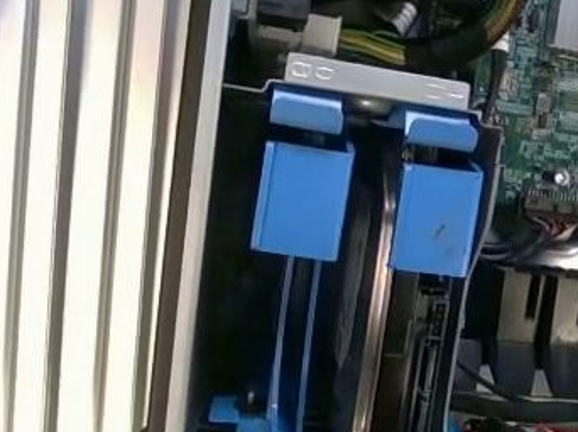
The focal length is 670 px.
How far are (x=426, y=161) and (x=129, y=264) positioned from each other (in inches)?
7.64

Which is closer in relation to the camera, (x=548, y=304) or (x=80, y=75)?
(x=548, y=304)

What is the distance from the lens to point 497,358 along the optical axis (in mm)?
224

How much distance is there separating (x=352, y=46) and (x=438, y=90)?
0.065 m

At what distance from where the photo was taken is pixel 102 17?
0.306m

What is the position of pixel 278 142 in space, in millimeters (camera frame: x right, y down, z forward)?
(-2, -17, 156)

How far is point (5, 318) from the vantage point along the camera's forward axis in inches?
12.56

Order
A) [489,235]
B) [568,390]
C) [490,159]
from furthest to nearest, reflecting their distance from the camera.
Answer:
1. [489,235]
2. [568,390]
3. [490,159]

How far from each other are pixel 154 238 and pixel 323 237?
0.570 ft

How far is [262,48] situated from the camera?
0.181 meters

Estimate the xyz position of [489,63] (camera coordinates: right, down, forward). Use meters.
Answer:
(0.074, -0.057, 0.241)

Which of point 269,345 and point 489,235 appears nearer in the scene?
point 269,345

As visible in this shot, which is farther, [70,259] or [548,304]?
[70,259]

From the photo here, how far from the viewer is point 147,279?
319 mm

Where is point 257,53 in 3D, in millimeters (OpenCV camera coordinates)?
(-8, -43, 180)

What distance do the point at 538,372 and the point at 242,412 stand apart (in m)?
0.105

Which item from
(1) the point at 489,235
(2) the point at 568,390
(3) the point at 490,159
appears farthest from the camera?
(1) the point at 489,235

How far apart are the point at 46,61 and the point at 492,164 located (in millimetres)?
222

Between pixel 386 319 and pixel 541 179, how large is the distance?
0.161 metres

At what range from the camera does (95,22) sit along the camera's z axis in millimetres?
307

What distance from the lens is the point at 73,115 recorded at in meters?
0.311

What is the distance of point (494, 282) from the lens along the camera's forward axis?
23.1 cm

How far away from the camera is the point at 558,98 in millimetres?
291
